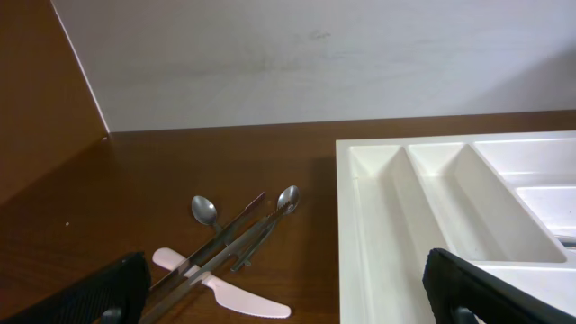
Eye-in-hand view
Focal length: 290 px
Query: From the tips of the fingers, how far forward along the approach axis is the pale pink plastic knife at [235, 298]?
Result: About 0.118 m.
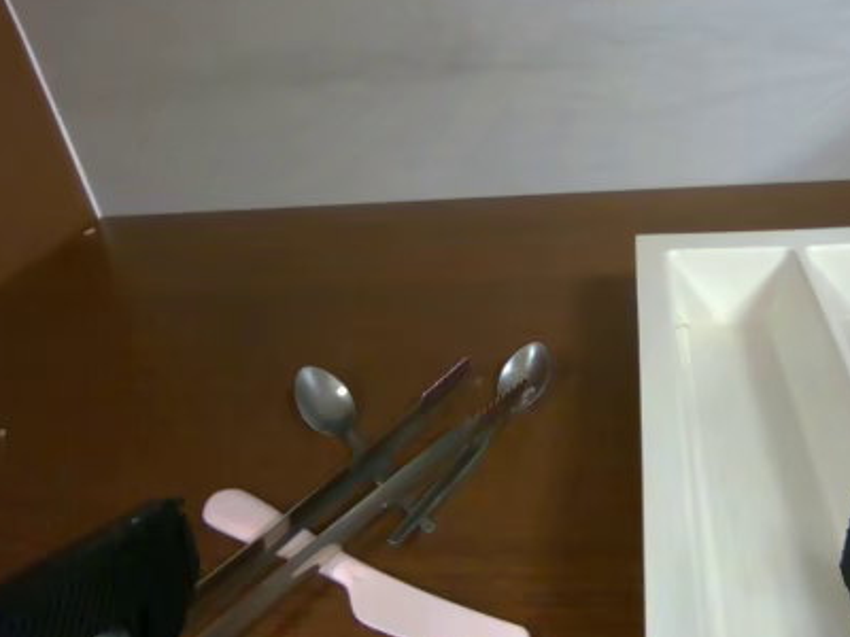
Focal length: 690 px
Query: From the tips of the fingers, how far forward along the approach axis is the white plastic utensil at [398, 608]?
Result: About 0.118 m.
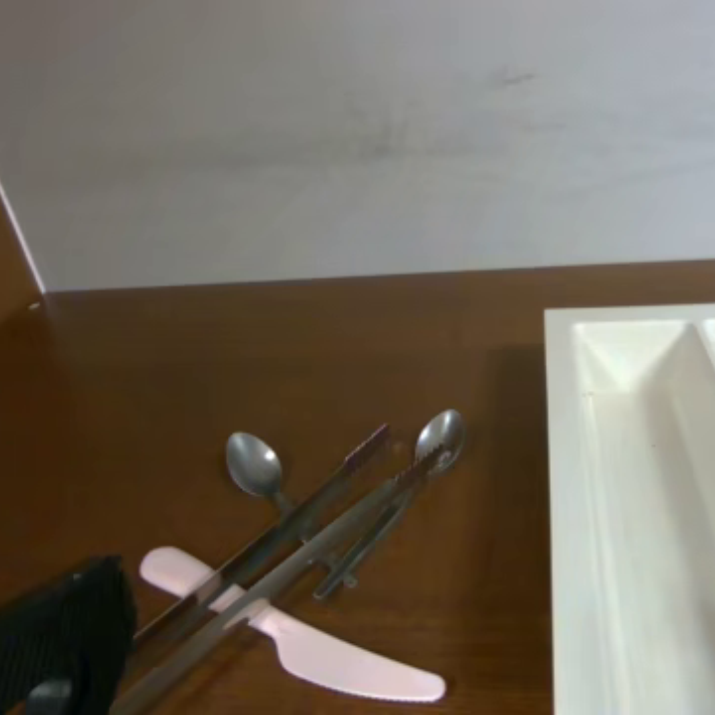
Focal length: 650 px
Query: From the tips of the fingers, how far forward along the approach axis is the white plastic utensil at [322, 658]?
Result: About 0.118 m.
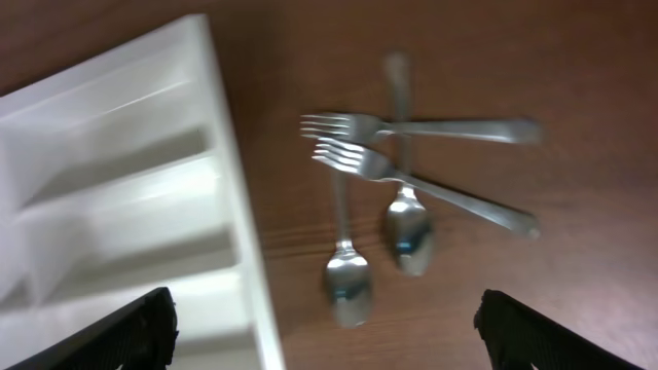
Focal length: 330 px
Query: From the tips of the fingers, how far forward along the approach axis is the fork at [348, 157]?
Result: About 0.214 m.
